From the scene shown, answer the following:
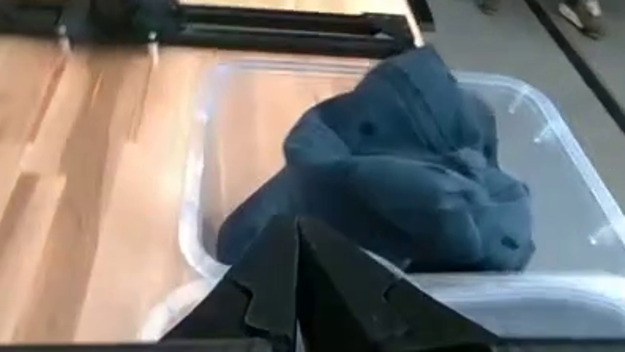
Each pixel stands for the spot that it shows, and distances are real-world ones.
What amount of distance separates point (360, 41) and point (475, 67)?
70.14 inches

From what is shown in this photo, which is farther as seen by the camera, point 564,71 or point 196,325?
point 564,71

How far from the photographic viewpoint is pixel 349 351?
0.069 meters

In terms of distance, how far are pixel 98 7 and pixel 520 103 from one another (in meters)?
0.466

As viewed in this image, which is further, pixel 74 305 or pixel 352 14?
pixel 352 14

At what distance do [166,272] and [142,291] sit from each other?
2.5 centimetres

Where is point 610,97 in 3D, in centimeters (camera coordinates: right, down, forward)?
(123.8, -33.6, 228.9)

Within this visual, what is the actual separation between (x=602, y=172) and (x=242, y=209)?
190.0 cm

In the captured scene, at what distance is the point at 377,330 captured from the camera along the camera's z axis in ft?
0.207

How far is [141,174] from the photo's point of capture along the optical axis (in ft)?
1.557

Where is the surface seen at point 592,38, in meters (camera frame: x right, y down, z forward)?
(1.359, -0.677, 2.641)

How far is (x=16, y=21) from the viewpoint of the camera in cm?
58.0

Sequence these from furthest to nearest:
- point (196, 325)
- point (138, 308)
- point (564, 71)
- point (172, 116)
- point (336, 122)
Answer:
point (564, 71) > point (172, 116) > point (138, 308) > point (336, 122) > point (196, 325)

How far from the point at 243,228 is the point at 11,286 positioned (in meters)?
0.197

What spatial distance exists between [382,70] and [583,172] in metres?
0.139

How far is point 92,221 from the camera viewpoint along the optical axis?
430 millimetres

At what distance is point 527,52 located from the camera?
8.063ft

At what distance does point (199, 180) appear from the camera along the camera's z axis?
282 millimetres

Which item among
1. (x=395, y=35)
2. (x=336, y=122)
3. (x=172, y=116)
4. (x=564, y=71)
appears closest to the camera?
(x=336, y=122)

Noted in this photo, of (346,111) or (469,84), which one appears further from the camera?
(469,84)

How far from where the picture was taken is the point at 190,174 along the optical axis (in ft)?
0.939

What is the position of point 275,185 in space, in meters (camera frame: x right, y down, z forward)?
(-0.026, 0.006, 0.347)

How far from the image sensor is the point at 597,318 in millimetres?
287
